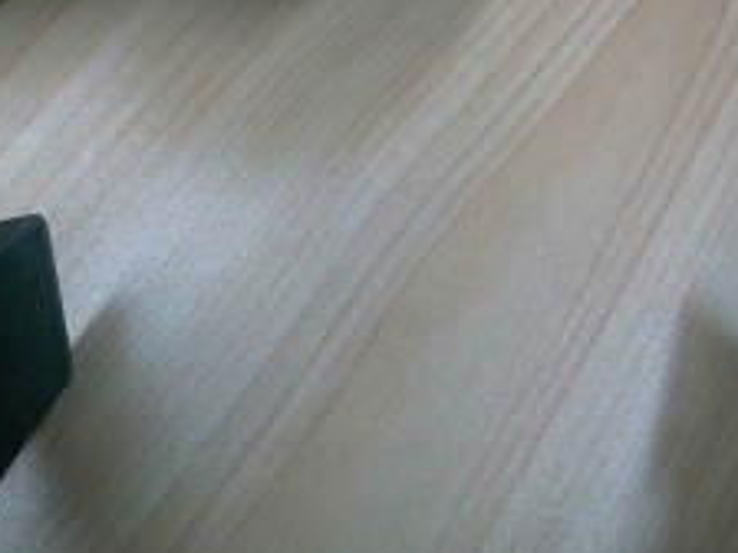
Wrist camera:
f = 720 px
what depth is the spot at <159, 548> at approximately 88 millimetres
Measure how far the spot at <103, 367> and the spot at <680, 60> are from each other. approximately 100 millimetres
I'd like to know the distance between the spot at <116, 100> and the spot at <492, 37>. approximately 61 millimetres
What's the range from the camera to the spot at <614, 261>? approximately 103 millimetres
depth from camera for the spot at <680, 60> approximately 115 millimetres
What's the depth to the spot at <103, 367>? approximately 96 millimetres
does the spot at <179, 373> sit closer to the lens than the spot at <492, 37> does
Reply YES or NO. YES
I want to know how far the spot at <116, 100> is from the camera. approximately 111 millimetres
